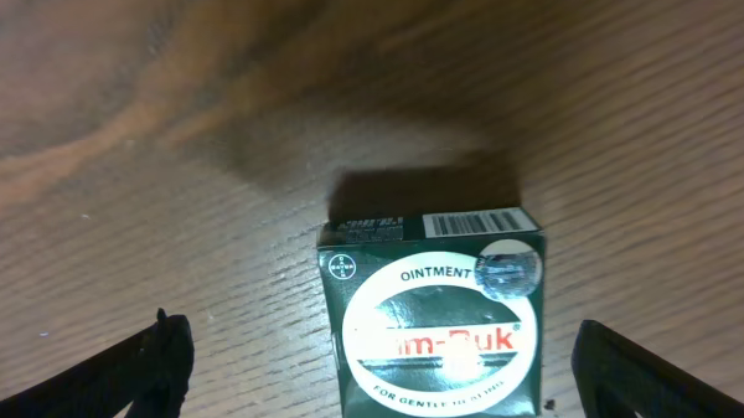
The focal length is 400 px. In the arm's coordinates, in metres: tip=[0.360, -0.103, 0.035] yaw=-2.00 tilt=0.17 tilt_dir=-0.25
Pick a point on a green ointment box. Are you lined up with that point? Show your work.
Green ointment box: at (433, 274)
Where the gripper would land: (383, 311)
Error right in the image ≈ 0.013 m
Error up in the image ≈ 0.012 m
Image right, in the arm's axes = (cos(yaw), sin(yaw)) = (cos(-2.00), sin(-2.00)) = (-0.416, -0.909)
Image up, in the arm's axes = (-sin(yaw), cos(yaw)) = (0.909, -0.416)
Move = error right · image right + error up · image up = 0.013 · (-0.416, -0.909) + 0.012 · (0.909, -0.416) = (0.006, -0.017) m
Target = tip + move = (0.360, -0.103) + (0.006, -0.017) = (0.366, -0.120) m
Distance to move = √(0.006² + (-0.017)²) = 0.018 m
Lined up (within 0.02 m)? 0.018 < 0.02, so yes
